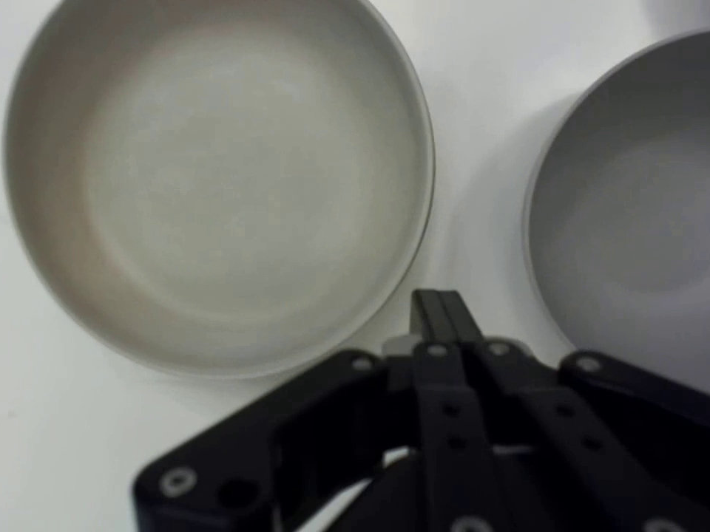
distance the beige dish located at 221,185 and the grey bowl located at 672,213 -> 25.6 centimeters
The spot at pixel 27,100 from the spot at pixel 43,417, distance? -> 21.7 centimeters
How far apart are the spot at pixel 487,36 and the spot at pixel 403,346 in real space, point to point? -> 22.8 centimeters
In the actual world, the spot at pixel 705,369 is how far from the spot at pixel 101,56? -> 36.7 centimeters
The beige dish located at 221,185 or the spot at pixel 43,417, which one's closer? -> the beige dish located at 221,185
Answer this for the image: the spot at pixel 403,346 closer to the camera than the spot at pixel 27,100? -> yes
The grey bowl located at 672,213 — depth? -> 30.8 centimeters
